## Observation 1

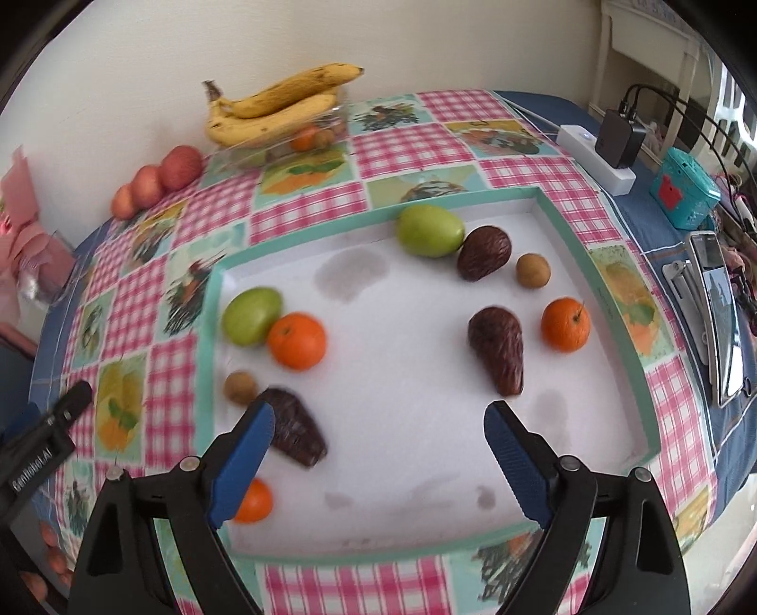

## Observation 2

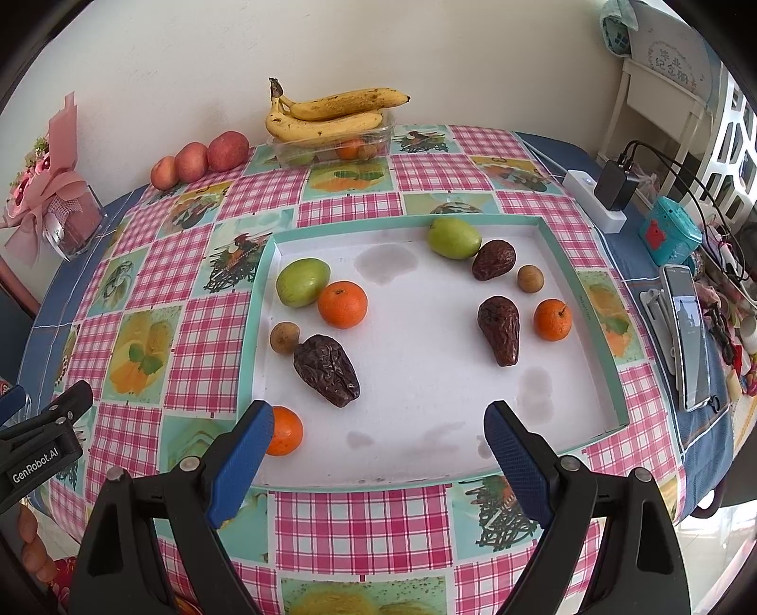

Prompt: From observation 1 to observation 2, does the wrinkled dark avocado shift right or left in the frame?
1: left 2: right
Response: 1

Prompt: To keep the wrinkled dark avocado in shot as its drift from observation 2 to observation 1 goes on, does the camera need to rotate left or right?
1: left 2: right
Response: 2

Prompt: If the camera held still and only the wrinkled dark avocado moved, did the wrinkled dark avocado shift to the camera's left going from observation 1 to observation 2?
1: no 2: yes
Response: 2

